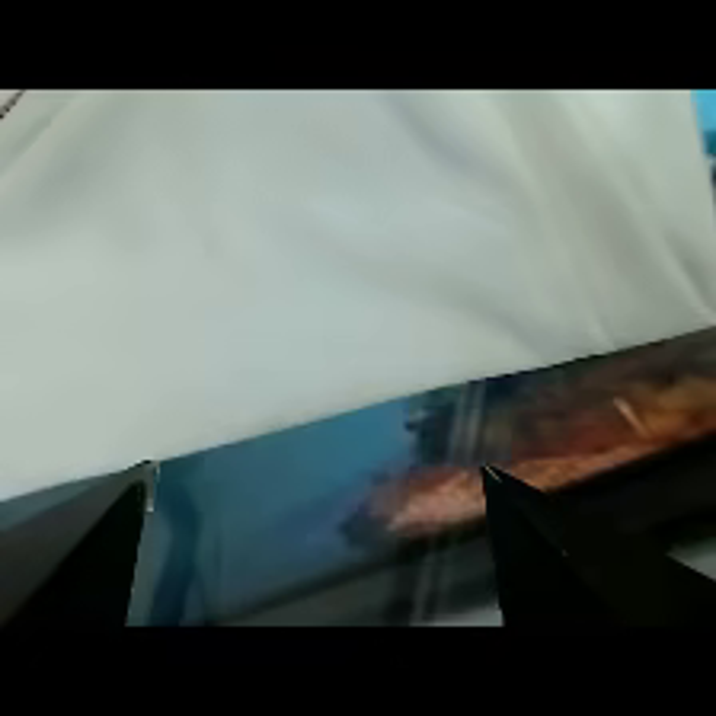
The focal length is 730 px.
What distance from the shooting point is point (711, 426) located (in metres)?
0.184

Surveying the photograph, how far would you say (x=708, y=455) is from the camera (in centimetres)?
18.6

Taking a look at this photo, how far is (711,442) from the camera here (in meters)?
0.185
